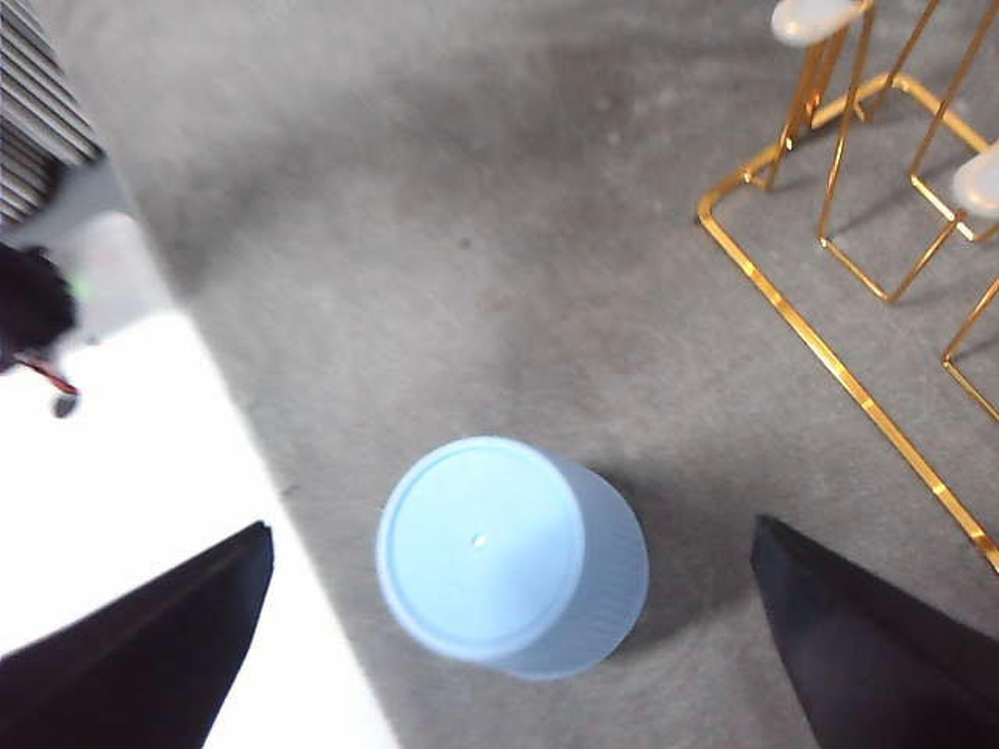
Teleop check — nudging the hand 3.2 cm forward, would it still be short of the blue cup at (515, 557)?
Yes
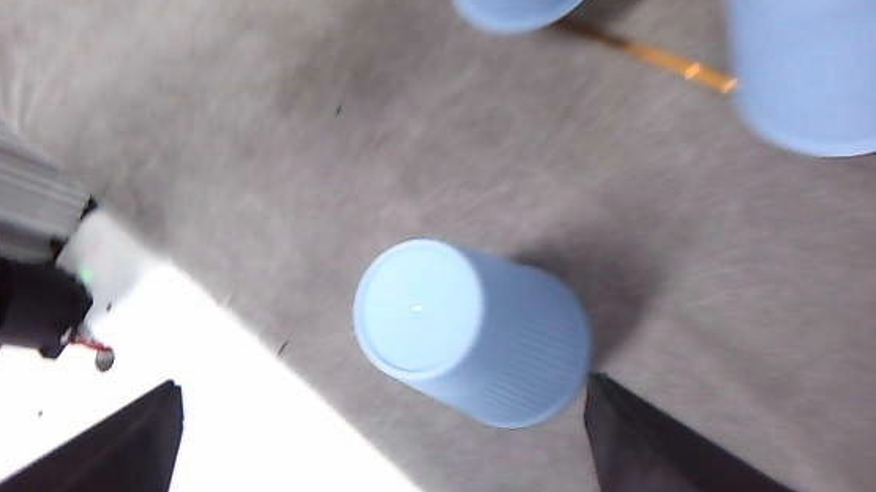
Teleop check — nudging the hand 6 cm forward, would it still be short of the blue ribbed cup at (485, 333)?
Yes
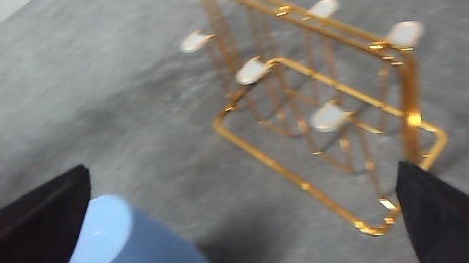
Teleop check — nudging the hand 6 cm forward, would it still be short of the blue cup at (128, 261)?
Yes
